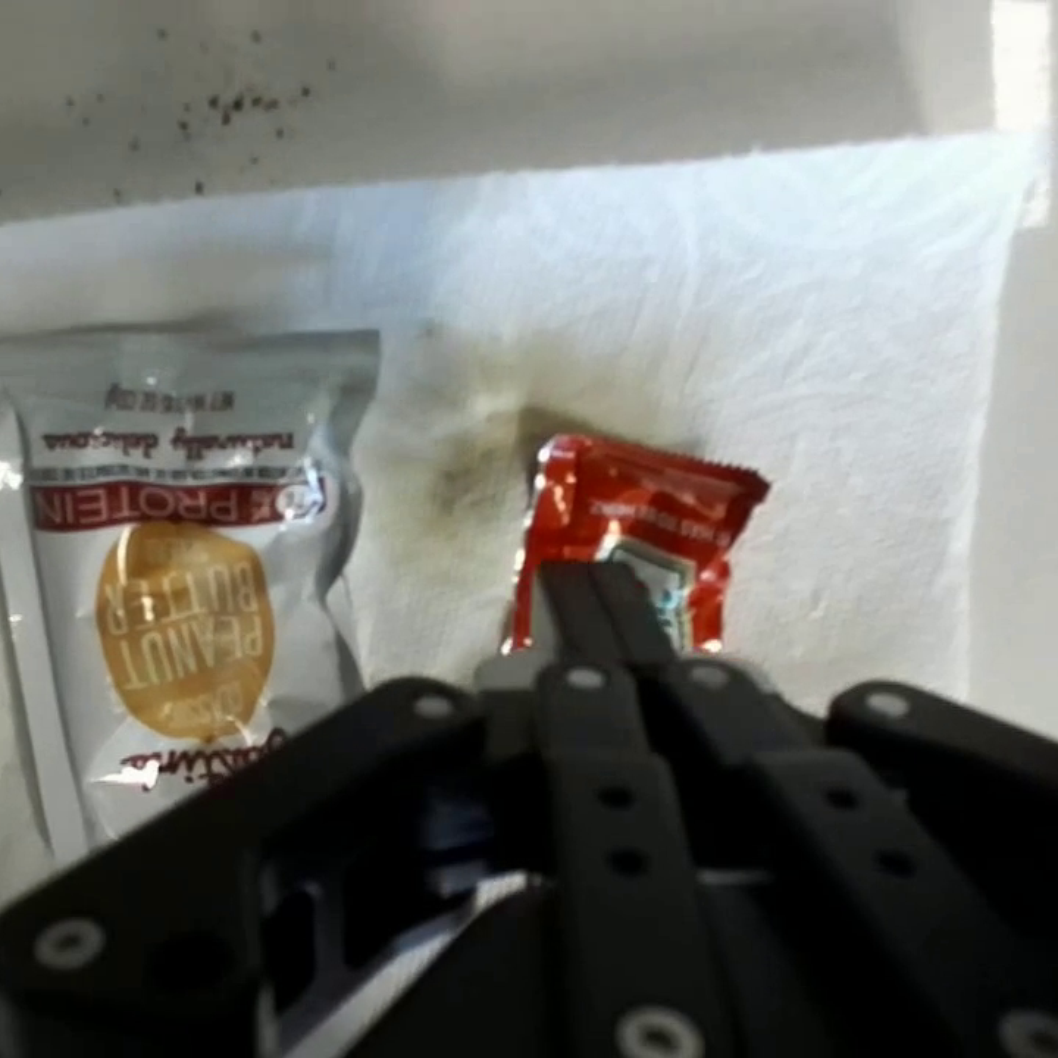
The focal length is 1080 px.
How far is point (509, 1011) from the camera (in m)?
0.081
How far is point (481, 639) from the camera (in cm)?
20.0
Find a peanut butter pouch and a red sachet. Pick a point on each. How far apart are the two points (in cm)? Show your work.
Peanut butter pouch: pixel (163, 438), depth ≈ 17.9 cm
Red sachet: pixel (647, 509), depth ≈ 18.6 cm
Difference in the image plane ≈ 8.3 cm
Depth difference = 18.6 - 17.9 = 0.7 cm
Total distance = sqrt(difference in the image plane^2 + depth difference^2) = sqrt(8.3^2 + 0.7^2) = 8.3 cm
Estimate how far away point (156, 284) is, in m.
0.180
